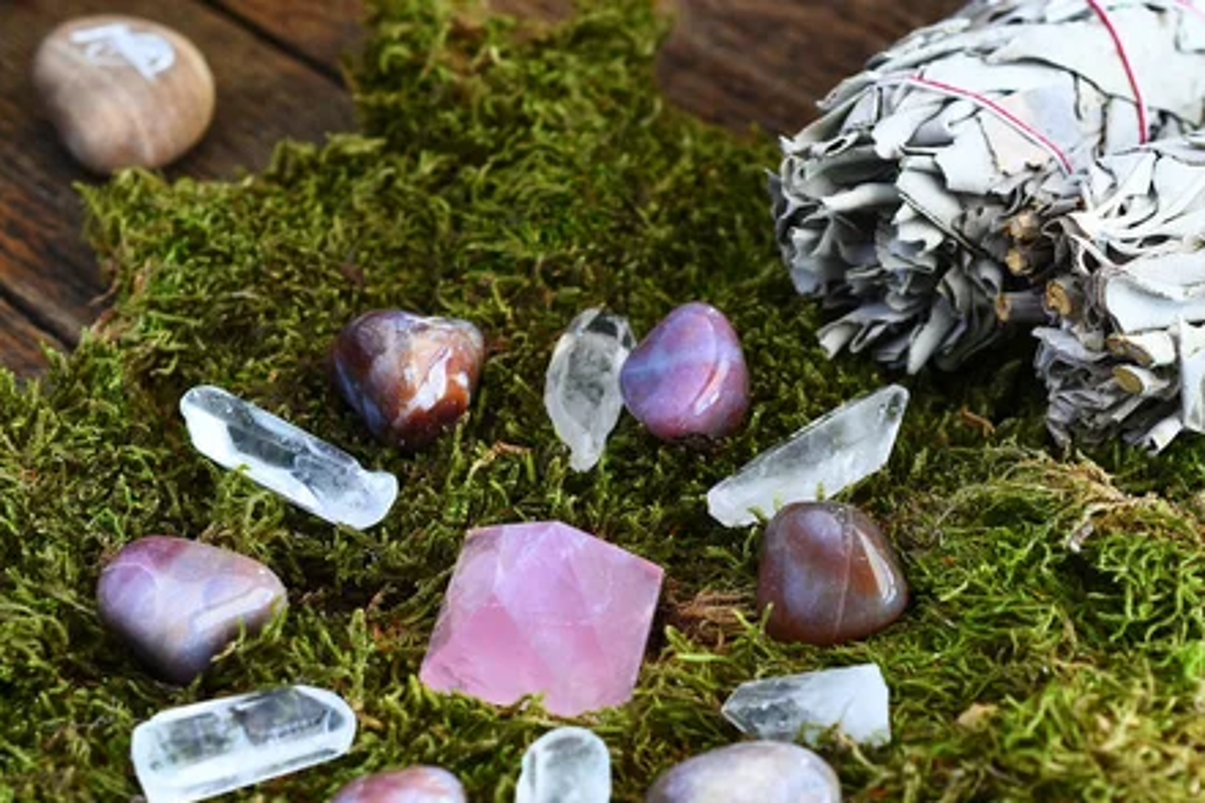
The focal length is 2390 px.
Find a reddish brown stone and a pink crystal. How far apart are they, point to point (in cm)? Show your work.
Reddish brown stone: at (408, 372), depth: about 36.6 cm
Pink crystal: at (545, 618), depth: about 33.9 cm
Offset across the image: about 4.4 cm
Depth offset = 36.6 - 33.9 = 2.7 cm
Total distance = sqrt(offset across the image^2 + depth offset^2) = sqrt(4.4^2 + 2.7^2) = 5.2 cm
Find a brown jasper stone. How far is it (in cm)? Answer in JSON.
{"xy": [124, 91], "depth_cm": 43.0}
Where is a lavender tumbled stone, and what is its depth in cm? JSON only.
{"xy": [184, 602], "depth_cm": 33.1}
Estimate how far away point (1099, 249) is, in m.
0.36
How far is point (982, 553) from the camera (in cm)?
35.0
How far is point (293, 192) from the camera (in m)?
0.42
